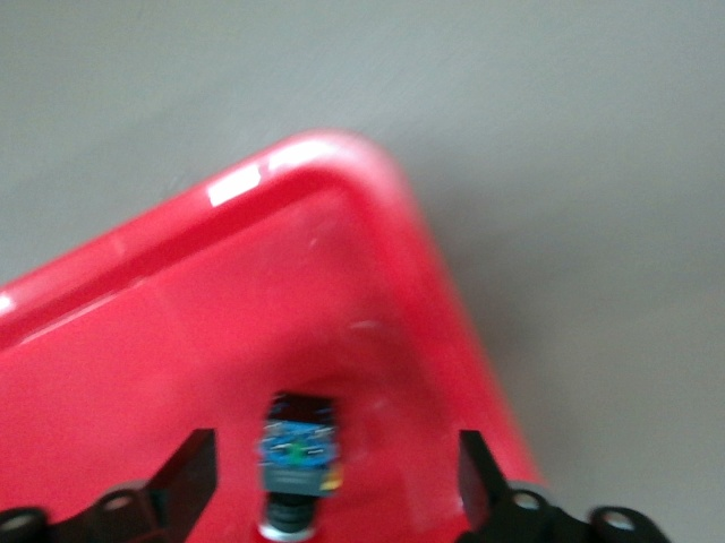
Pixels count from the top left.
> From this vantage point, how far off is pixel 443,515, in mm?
256 mm
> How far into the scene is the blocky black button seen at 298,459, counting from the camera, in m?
0.212 m
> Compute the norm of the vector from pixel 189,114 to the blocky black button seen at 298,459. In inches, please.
6.7 in
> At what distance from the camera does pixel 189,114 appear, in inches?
7.7 in
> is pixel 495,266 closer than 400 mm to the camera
yes
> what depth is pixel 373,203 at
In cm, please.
19.0 cm
